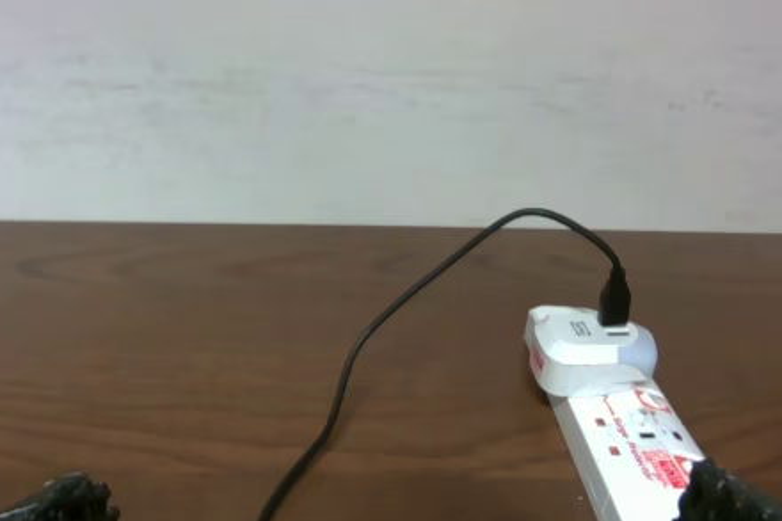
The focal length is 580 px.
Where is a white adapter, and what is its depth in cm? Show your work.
Position in the image: (635, 450)
Opposite edges: (575, 458), (676, 415)
Apparent size = sqrt((676 - 575)^2 + (458 - 415)^2) = 110 px
Actual size: about 6.0 cm
Distance from the camera = focal length * actual size / apparent size = 580 * 6.0 / 110 = 31.6 cm
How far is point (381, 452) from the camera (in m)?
0.332
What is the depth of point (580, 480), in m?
0.312
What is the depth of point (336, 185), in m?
0.598
